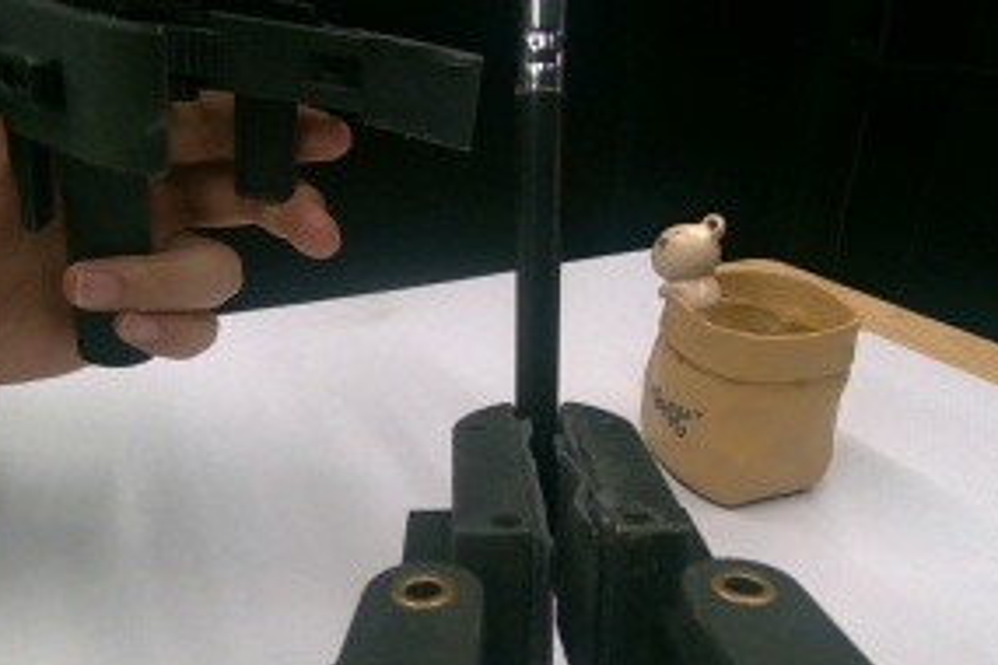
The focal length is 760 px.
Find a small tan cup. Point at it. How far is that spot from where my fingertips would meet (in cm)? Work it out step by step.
Where the fingertips would meet: at (531, 464), depth ≈ 11.2 cm
Small tan cup: at (754, 358), depth ≈ 27.8 cm
Forward = object depth - fingertip depth = 27.8 - 11.2 = 16.6 cm
Right of the fingertips ≈ 9.5 cm
Down from the fingertips ≈ -2.9 cm
Distance = √(forward² + right² + down²) = √(16.6² + 9.5² + (-2.9)²) = 19.3 cm
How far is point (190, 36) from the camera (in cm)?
20.2
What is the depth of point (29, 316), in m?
0.247
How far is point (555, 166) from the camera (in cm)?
8.8
